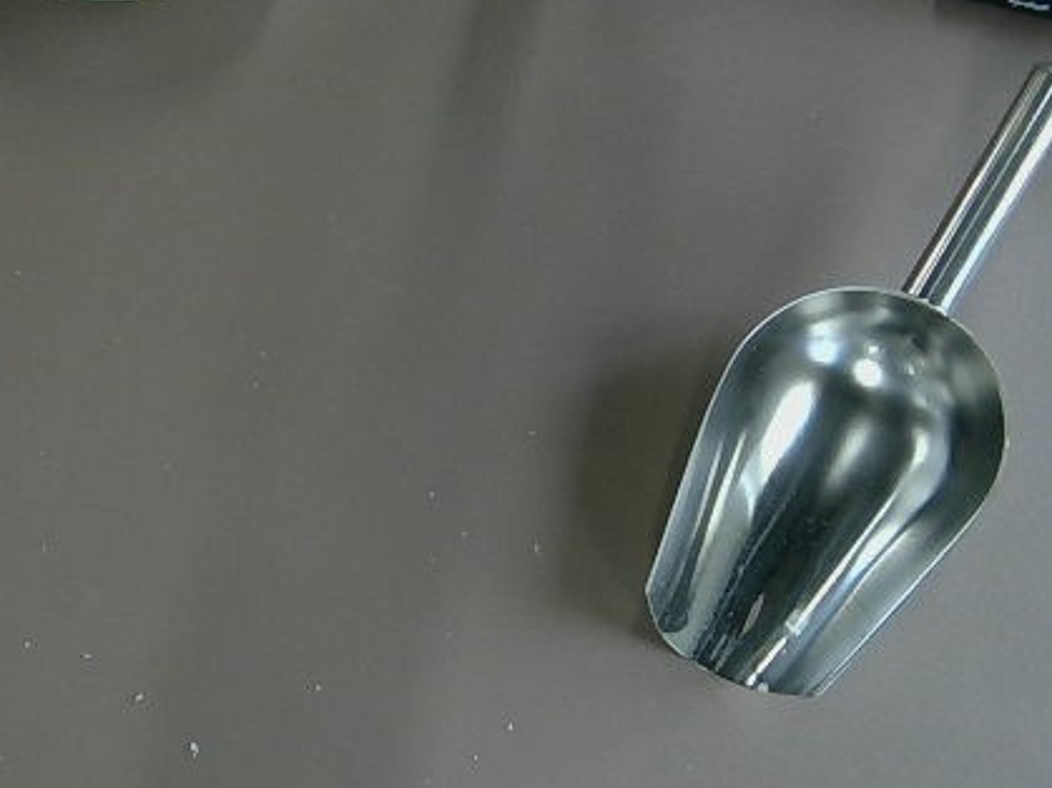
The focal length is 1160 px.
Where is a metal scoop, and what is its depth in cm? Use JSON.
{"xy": [849, 440], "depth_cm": 40.8}
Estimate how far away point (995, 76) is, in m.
0.453
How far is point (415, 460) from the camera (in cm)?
43.0
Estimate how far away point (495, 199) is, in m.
0.447
